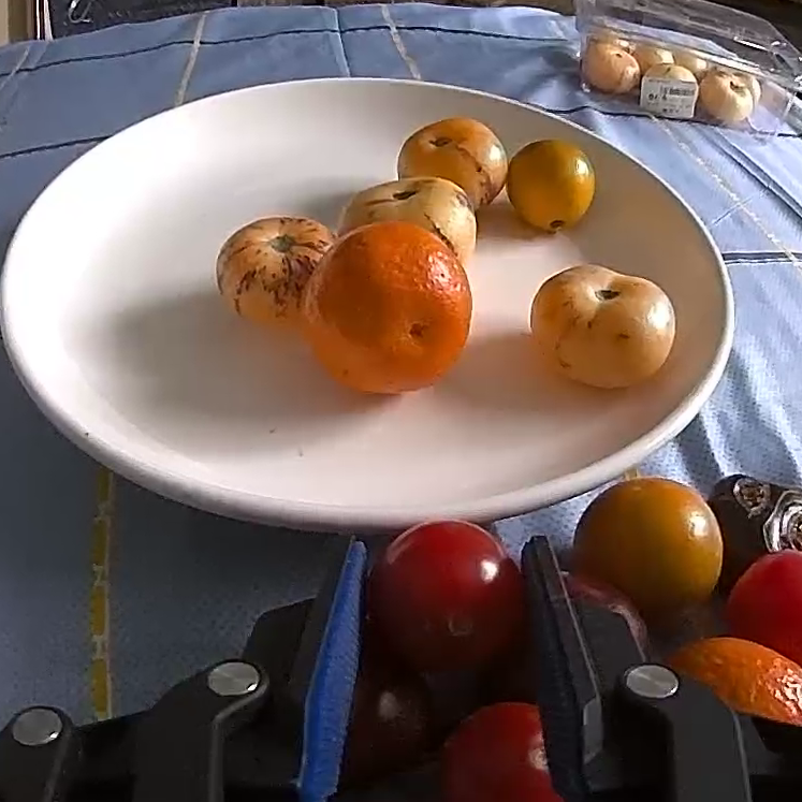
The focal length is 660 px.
Could you tell me the width of the tangerine seen at (390, 294)? I need it in meters. 0.045
What is the Euclidean distance between the tangerine seen at (390, 294) and the white plate seen at (217, 410)? I need it in meters. 0.063
